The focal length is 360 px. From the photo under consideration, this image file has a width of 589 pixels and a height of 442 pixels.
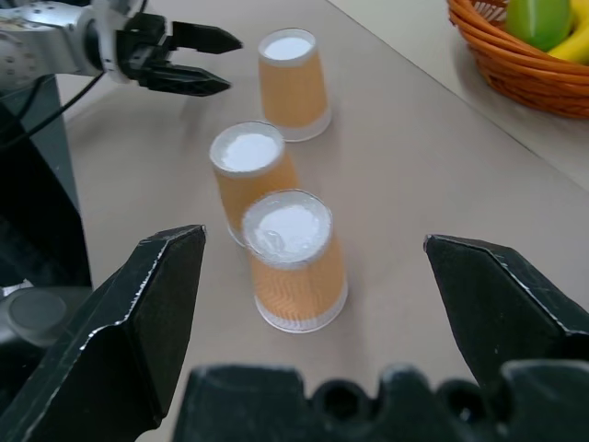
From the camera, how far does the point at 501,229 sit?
11.28 inches

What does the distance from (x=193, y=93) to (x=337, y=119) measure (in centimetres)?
14.5

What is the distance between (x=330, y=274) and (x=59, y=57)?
327 millimetres

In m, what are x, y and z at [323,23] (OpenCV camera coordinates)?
(0.045, -0.267, 0.495)

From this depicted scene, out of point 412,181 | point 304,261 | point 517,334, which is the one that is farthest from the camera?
point 412,181

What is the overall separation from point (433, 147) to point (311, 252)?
0.209 metres

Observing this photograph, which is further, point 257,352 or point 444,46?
point 444,46

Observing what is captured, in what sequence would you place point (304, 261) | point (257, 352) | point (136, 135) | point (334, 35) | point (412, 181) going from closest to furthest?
point (304, 261) < point (257, 352) < point (412, 181) < point (136, 135) < point (334, 35)

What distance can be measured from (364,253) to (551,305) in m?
0.226

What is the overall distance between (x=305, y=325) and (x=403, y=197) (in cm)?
14.2

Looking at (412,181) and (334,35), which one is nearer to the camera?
(412,181)

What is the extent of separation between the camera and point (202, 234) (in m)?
0.100

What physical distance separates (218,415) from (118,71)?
1.209 ft

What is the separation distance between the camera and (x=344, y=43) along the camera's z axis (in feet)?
1.505

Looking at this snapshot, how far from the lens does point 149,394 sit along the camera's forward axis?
6.6cm

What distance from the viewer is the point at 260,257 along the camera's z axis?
202 millimetres

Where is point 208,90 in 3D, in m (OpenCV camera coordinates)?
(-0.076, -0.119, 0.336)

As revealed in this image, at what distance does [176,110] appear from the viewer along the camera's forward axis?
0.410 m

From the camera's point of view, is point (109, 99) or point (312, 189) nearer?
point (312, 189)

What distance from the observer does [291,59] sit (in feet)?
0.998

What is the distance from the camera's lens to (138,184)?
35.2 cm

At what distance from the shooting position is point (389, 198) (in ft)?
1.033

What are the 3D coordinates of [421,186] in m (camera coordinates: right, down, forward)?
(0.114, -0.028, 0.319)
